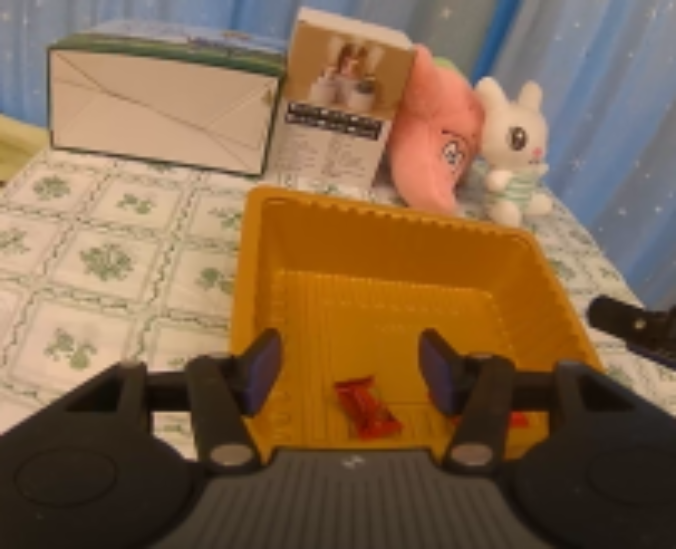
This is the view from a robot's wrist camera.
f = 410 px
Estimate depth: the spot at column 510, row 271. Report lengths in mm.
376 millimetres
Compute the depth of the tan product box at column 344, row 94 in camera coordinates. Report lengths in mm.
417 millimetres
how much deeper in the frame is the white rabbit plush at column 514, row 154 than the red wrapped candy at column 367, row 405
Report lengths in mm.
191 millimetres
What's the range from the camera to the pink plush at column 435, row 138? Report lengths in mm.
468 millimetres
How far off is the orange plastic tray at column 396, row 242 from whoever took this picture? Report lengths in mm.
351 millimetres
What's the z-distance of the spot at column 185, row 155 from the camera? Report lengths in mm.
422 millimetres
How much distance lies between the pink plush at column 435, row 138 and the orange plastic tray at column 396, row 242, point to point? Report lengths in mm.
192 millimetres
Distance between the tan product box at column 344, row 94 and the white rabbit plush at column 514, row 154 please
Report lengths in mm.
221 millimetres
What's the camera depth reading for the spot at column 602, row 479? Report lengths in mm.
49 millimetres
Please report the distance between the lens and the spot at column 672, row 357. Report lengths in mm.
137 millimetres
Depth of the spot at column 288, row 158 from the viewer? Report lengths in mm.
466 millimetres
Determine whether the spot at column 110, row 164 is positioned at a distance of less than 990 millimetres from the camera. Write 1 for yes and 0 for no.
1
